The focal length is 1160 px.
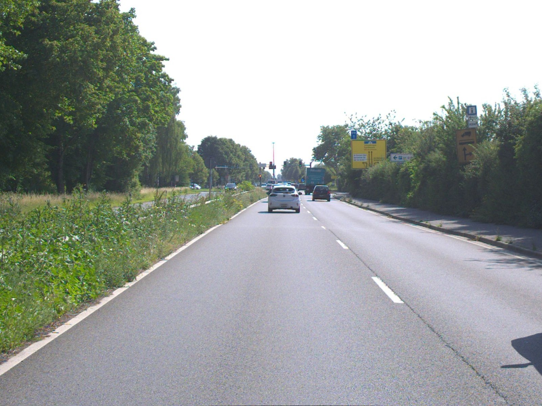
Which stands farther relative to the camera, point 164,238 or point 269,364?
point 164,238

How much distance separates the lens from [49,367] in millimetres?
9346

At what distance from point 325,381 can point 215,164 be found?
45.6 m

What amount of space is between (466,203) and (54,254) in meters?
40.3

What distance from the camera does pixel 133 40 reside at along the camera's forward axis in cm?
6178

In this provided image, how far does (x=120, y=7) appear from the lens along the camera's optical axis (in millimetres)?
58950

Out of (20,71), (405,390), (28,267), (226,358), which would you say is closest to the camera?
(405,390)

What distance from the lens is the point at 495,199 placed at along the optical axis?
43.3 m

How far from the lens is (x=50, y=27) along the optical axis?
57.6 meters

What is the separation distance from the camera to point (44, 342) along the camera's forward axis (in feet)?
35.6

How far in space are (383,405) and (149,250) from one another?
12667mm

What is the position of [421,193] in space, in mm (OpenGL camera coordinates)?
(9225, 587, -70750)

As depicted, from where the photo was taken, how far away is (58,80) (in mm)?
57976

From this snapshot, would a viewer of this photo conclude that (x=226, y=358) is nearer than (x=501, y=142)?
Yes

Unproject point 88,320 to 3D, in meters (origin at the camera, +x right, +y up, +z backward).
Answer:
(-1.98, -1.27, -12.64)

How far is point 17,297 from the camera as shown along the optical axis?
1115cm

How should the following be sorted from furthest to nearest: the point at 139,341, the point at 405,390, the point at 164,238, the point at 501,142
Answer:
the point at 501,142 > the point at 164,238 > the point at 139,341 > the point at 405,390

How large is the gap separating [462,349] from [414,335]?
1021 mm

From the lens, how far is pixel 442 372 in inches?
368

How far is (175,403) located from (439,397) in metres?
1.86

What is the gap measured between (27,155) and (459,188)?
71.9 feet

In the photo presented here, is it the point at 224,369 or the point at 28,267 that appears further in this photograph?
the point at 28,267

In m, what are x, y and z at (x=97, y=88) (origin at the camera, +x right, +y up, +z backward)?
(-8.44, 5.54, -56.41)
